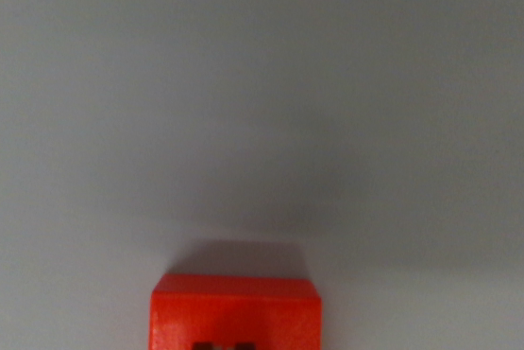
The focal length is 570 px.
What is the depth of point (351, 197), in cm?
16.2
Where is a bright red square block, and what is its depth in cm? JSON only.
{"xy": [275, 313], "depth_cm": 14.5}
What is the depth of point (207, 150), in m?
0.162
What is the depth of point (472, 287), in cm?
16.2
